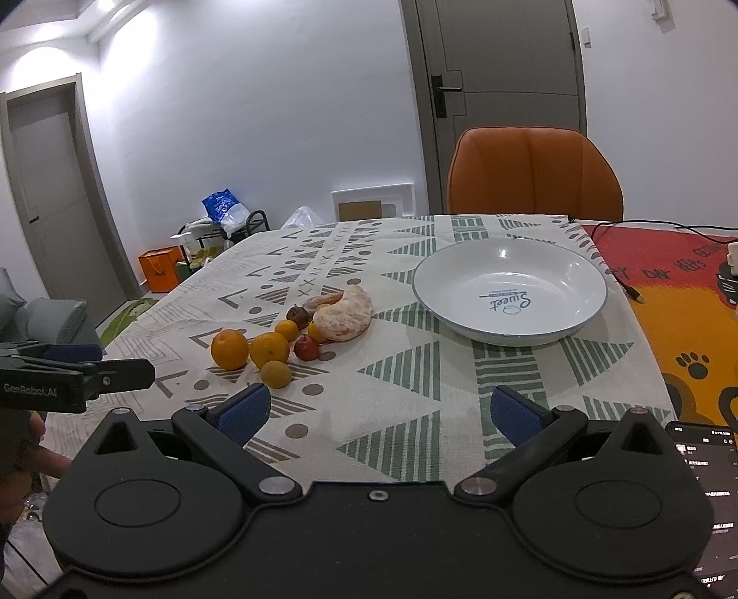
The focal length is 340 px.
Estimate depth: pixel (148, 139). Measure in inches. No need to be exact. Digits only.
72
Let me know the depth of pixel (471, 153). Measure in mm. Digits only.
758
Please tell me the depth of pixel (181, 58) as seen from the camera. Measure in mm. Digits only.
1497
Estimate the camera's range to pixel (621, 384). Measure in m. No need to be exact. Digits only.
0.22
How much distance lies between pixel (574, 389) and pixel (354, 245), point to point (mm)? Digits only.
398
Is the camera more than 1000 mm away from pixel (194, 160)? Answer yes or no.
Yes
